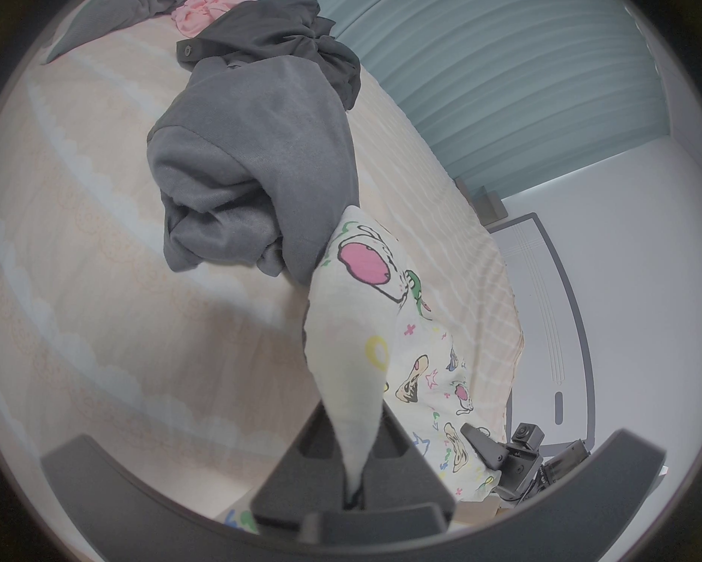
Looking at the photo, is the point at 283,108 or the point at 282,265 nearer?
the point at 283,108

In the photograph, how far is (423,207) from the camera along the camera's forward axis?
0.415 m

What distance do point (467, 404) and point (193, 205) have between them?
10.67 inches

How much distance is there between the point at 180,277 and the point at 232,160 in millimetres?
72

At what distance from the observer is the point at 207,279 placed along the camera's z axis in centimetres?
10.0

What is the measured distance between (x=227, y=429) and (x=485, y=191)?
1.970 meters

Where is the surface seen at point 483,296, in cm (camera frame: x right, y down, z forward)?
(45.2, 5.3, 58.5)

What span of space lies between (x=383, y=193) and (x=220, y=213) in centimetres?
25.7

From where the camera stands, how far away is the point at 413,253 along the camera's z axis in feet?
0.962

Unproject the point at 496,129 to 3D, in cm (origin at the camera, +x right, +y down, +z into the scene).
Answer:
(99.7, -103.7, 91.7)

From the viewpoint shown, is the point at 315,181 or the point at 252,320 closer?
the point at 315,181

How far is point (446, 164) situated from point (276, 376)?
171.5cm

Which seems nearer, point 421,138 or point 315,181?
point 315,181

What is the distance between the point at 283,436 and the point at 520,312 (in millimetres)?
1273

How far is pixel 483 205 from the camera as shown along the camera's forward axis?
4.342 feet

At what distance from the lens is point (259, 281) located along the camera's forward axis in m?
0.123

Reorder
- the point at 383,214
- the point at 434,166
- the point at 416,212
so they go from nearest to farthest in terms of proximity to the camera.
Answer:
the point at 383,214, the point at 416,212, the point at 434,166

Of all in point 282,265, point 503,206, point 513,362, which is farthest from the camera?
point 503,206

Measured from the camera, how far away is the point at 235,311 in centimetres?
10.7

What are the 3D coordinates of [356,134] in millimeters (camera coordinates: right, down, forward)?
(9, -261, 295)

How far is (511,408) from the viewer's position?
0.666 metres

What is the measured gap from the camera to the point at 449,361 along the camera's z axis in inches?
6.82

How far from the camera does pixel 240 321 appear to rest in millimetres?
107
